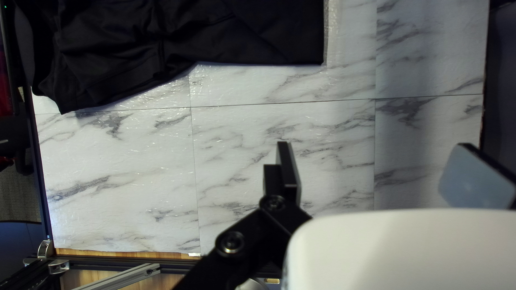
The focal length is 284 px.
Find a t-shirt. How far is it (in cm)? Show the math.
Position in the image: (161, 42)
Edge pixels: (34, 56), (323, 56)
Apparent span = 323 - 34 = 289 px
Physical span ≈ 48.8 cm
Depth = focal length · physical span / apparent span = 284 · 48.8 / 289 = 48.0 cm
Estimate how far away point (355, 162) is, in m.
0.47
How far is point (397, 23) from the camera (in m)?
0.43
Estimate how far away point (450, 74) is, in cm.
43.4
